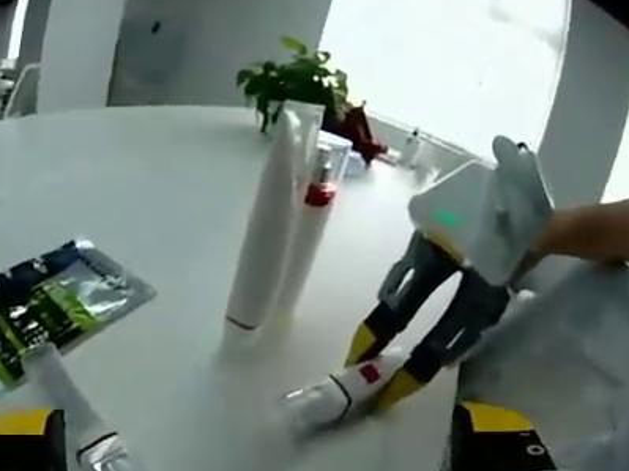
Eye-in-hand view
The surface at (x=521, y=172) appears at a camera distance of 0.15m.
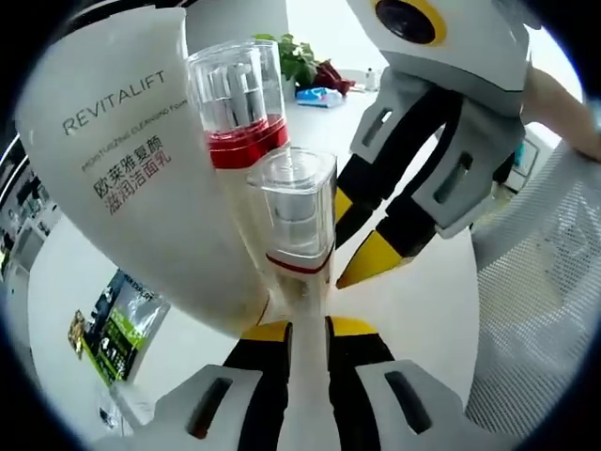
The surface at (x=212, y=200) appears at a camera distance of 0.06m.
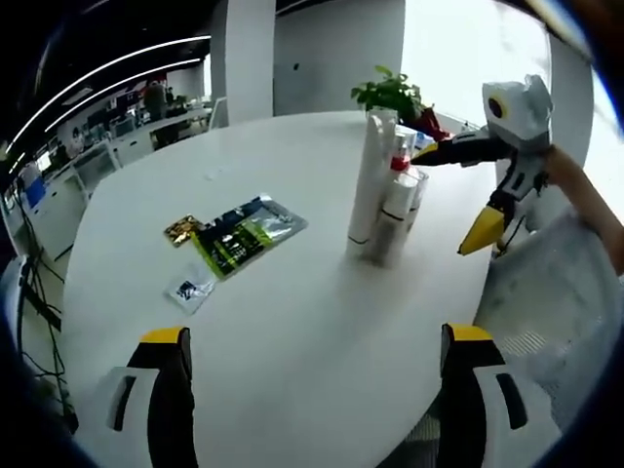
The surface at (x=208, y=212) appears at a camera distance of 0.34m.
